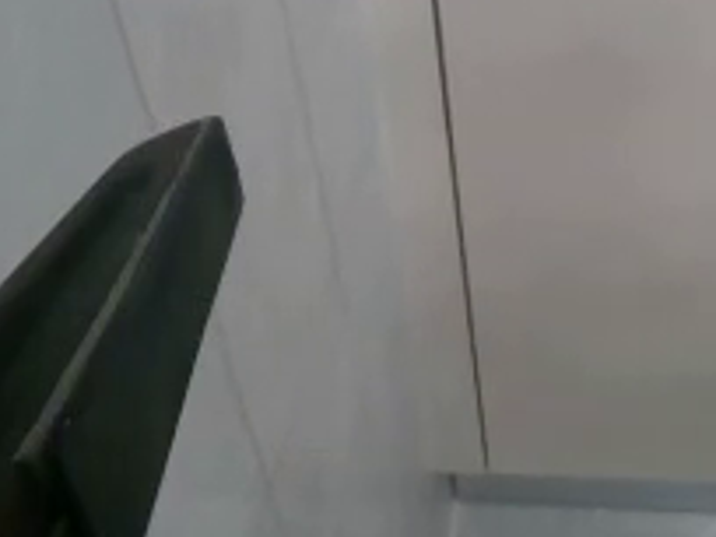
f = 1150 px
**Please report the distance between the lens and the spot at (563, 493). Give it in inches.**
31.7

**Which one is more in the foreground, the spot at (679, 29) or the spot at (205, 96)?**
spot at (205, 96)

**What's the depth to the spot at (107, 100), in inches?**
10.2

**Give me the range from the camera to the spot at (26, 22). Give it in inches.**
8.9

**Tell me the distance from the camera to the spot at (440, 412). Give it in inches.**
27.1

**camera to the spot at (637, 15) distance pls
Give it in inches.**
18.6

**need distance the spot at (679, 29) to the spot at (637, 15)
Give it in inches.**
0.8

